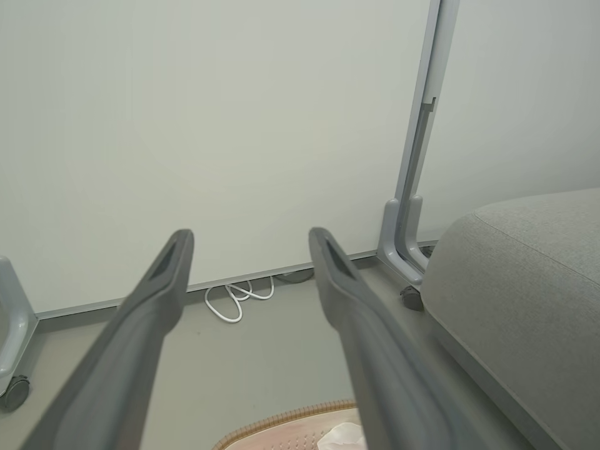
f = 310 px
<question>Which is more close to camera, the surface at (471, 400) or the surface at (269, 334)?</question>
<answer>I'd say the surface at (471, 400).</answer>
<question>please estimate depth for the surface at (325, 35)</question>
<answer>The camera is 616 millimeters from the surface at (325, 35).</answer>
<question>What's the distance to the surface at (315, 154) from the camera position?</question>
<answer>Depth: 731 millimeters.</answer>
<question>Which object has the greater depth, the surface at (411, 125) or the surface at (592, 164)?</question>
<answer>The surface at (592, 164).</answer>
